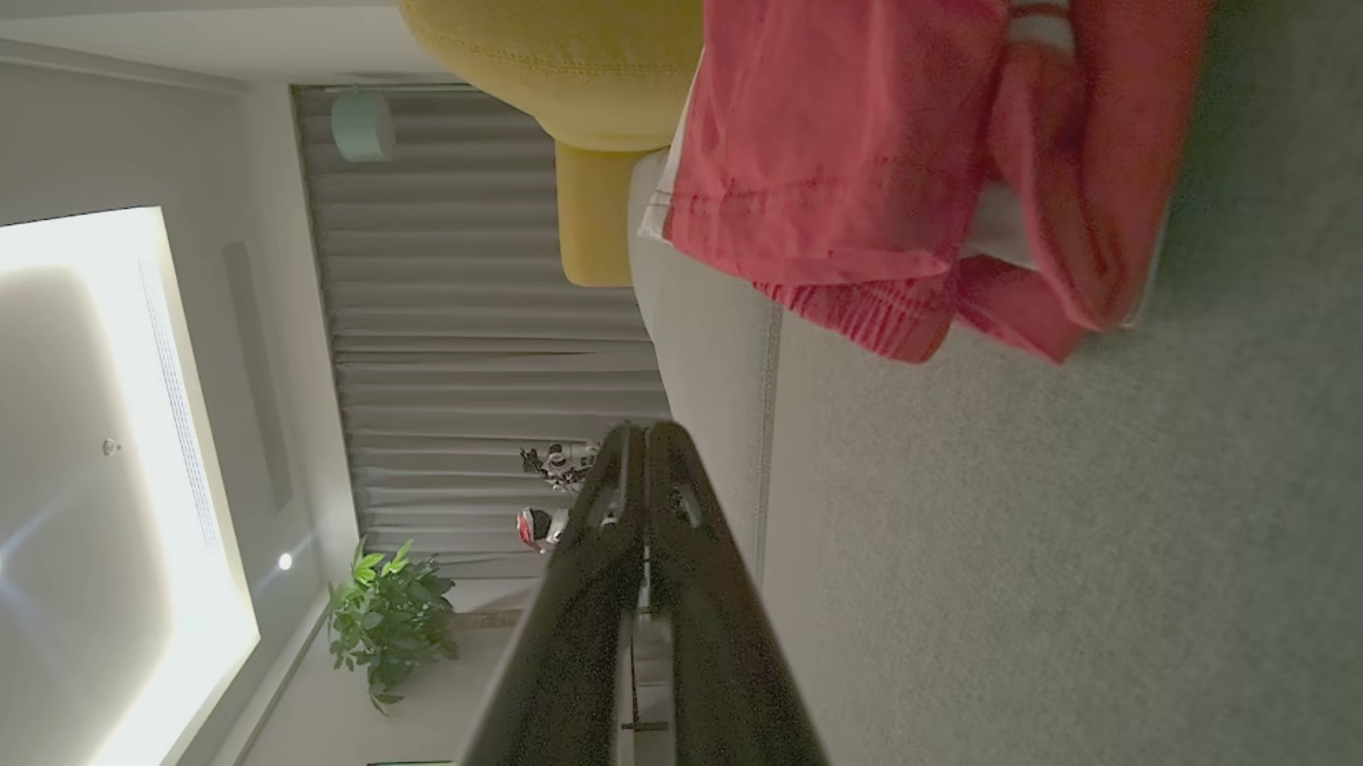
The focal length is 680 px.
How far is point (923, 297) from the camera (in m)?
0.168
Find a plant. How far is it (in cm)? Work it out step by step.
Pixel: (392, 609)
Opposite edges: (336, 657), (438, 575)
Size in pixels = √((438 − 336)² + (657 − 575)²) = 131 px
Physical size ≈ 69.3 cm
Distance from the camera = focal length × physical size ÷ size in pixels = 680 × 69.3 ÷ 131 = 359.7 cm
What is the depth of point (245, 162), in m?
3.562
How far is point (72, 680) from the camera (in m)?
2.435
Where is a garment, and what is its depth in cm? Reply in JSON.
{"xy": [887, 98], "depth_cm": 13.3}
